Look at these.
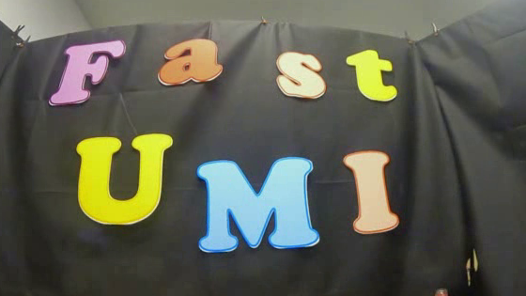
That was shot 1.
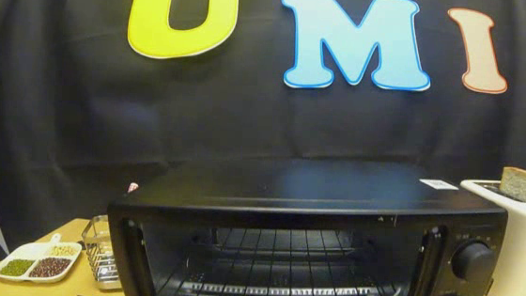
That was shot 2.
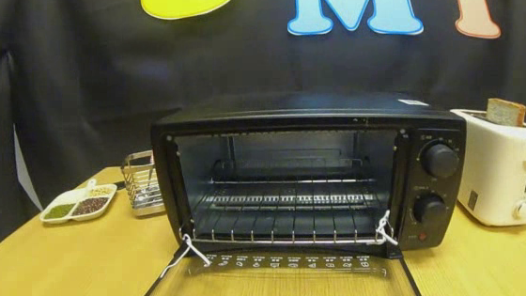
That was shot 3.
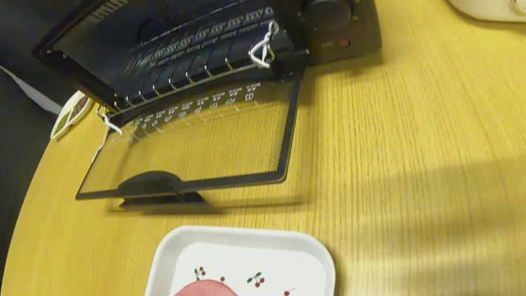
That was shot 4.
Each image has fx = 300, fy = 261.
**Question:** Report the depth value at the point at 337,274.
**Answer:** About 160 millimetres.

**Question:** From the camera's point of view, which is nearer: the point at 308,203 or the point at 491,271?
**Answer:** The point at 491,271.

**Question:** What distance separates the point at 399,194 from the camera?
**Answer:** About 174 millimetres.

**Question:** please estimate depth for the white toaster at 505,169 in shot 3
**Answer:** About 317 millimetres.

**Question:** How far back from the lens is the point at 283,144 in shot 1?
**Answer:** About 893 millimetres.

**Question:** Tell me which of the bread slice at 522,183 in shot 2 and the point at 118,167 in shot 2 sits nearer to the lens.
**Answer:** The bread slice at 522,183 in shot 2.

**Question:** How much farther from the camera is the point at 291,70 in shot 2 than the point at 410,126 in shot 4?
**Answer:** 418 millimetres.

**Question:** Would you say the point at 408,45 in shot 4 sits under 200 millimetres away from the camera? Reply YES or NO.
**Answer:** NO.

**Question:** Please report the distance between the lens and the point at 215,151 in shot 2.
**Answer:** About 628 millimetres.

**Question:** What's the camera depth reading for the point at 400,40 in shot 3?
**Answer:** About 649 millimetres.

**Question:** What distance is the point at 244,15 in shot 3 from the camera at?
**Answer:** About 658 millimetres.

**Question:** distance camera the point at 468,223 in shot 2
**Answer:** About 176 millimetres.

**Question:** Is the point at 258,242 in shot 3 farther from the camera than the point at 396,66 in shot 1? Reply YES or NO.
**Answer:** NO.

